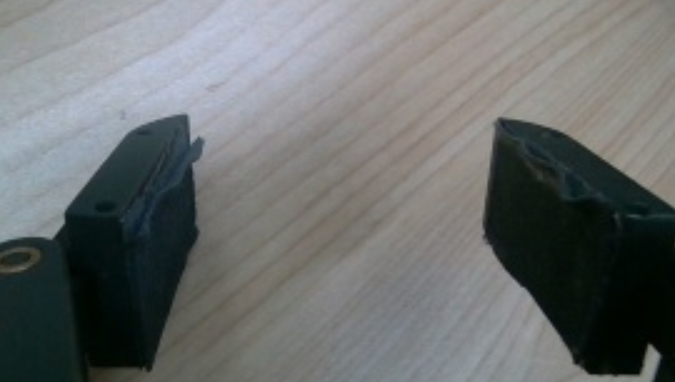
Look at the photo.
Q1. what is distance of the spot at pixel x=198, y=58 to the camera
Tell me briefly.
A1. Roughly 0.112m.

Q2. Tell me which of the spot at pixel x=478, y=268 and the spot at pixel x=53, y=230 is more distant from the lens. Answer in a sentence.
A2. The spot at pixel x=478, y=268, it's more distant.

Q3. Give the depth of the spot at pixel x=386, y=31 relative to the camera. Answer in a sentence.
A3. Its depth is about 0.133m.

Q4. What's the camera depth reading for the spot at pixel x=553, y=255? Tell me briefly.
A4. About 0.083m.

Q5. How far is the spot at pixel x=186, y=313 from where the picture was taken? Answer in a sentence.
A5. The depth is 0.102m.

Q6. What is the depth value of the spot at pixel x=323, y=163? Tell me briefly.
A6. 0.120m from the camera.

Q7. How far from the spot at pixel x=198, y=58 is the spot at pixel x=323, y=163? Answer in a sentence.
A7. The distance is about 0.035m.

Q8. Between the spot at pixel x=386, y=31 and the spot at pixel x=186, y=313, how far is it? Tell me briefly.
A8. Estimated: 0.081m.

